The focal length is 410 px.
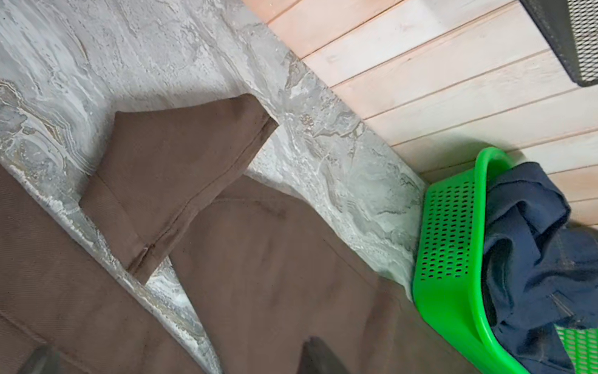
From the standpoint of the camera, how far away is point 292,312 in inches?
18.37

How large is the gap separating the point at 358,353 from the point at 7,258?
1.320 feet

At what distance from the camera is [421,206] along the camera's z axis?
69.2cm

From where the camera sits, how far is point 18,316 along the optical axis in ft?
0.86

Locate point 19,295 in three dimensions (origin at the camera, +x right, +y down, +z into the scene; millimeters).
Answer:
(-198, 76, 263)

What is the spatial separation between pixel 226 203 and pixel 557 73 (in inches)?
15.92

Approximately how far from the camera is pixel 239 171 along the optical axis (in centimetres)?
42.2

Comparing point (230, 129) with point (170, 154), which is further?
point (230, 129)

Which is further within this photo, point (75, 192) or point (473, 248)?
point (473, 248)

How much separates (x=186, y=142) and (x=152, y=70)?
76 mm

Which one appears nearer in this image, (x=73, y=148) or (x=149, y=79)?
(x=73, y=148)

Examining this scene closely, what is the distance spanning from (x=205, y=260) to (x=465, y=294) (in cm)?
32.0

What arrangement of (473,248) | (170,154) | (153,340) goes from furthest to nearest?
(473,248) > (170,154) > (153,340)

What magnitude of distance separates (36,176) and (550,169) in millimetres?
677

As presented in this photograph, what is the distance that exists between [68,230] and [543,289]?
66.1cm

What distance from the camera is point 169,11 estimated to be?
0.40 m

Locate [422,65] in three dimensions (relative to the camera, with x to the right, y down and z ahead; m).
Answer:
(0.148, -0.146, 0.567)

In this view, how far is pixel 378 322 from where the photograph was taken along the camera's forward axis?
0.57 metres

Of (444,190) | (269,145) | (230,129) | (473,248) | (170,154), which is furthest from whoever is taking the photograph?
(444,190)

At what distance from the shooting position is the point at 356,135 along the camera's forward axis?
60.8 cm

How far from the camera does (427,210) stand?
0.67 metres

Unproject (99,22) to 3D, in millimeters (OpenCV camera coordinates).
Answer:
(-185, -144, 339)

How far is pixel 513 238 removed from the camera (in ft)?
1.89
